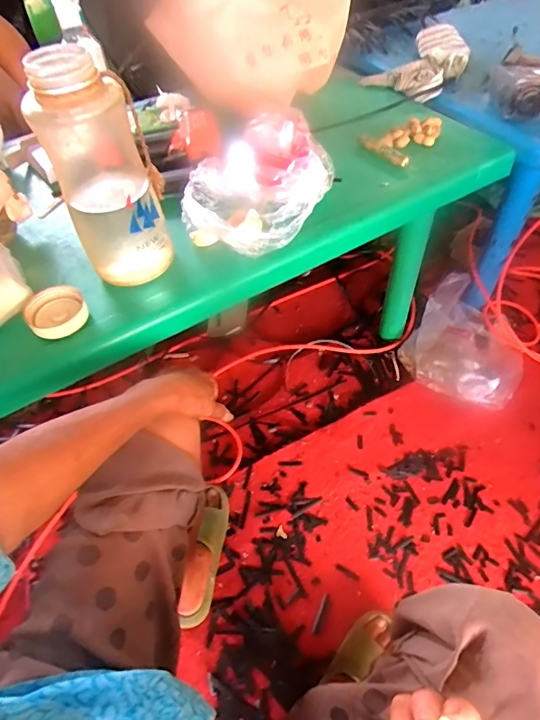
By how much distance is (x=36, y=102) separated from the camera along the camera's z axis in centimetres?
42.1

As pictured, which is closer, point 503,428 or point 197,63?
point 197,63

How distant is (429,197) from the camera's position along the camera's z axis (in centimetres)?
66.7

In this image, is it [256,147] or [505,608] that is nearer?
[505,608]

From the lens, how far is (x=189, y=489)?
48.5 cm

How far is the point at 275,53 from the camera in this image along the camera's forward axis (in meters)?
0.711

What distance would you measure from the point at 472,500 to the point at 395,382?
11.52 inches

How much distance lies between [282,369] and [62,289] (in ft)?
2.056

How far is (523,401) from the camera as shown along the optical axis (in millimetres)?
987

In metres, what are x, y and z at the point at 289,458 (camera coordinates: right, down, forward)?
(0.041, 0.204, 0.923)

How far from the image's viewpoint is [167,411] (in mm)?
466

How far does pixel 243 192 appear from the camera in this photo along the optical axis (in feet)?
2.060

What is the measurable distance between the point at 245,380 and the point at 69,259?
1.790 feet

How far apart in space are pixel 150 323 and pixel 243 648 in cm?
56.6

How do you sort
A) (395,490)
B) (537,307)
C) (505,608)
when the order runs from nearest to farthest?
(505,608) → (395,490) → (537,307)

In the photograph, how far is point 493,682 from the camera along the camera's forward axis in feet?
1.108

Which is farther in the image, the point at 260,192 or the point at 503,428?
the point at 503,428

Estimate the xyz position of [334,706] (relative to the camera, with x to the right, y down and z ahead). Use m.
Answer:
(0.057, 0.309, 0.395)

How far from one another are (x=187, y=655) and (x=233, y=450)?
375mm

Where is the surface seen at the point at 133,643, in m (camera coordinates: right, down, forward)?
(-0.133, 0.276, 0.432)

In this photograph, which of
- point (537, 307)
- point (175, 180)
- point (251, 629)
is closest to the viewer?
point (175, 180)

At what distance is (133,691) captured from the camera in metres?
0.362

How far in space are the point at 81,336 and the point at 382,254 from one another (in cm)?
98.5
